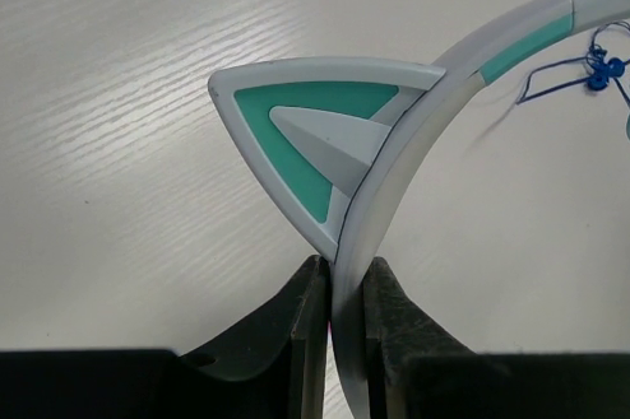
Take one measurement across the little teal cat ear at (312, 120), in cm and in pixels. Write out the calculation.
True span ≈ 3.8 cm
Edge pixels: (226, 69), (374, 157)
Span in the image = √((374 - 226)² + (157 - 69)²) = 172 px
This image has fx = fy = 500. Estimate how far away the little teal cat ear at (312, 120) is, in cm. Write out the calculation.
Depth = focal length · true span / span in the image = 500 · 3.8 / 172 = 11.0 cm
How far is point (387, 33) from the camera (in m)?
0.339
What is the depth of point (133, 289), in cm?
25.0
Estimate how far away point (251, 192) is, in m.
0.283
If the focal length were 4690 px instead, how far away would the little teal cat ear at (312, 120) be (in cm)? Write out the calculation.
Depth = focal length · true span / span in the image = 4690 · 3.8 / 172 = 103.6 cm
